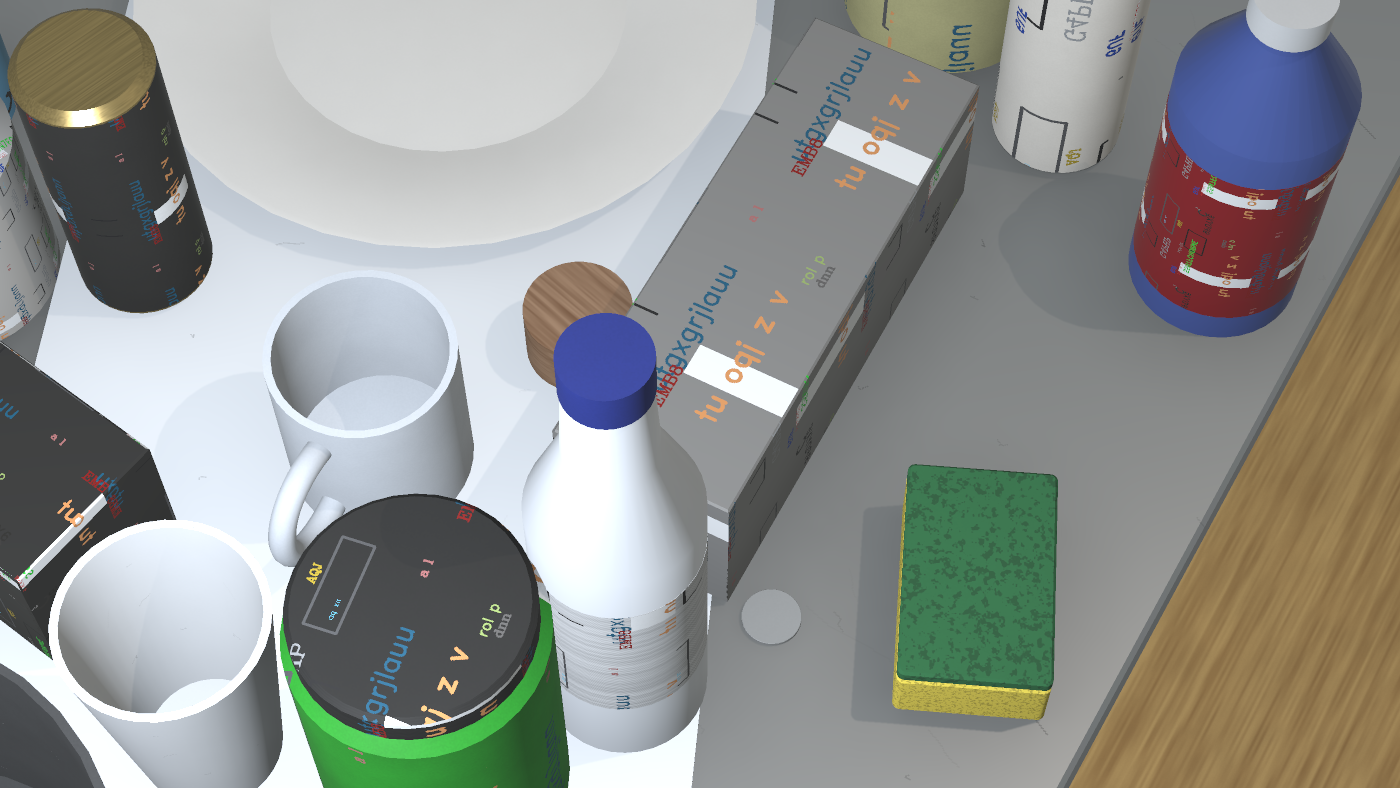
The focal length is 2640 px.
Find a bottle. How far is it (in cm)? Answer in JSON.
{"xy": [1243, 166], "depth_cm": 94.3}
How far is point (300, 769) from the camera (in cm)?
95.2
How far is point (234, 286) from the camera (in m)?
1.054
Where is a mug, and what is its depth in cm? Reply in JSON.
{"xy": [358, 382], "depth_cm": 102.7}
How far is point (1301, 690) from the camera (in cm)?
173.5
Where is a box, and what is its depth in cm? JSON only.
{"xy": [798, 269], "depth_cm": 97.0}
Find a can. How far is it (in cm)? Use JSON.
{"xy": [112, 158], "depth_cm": 95.3}
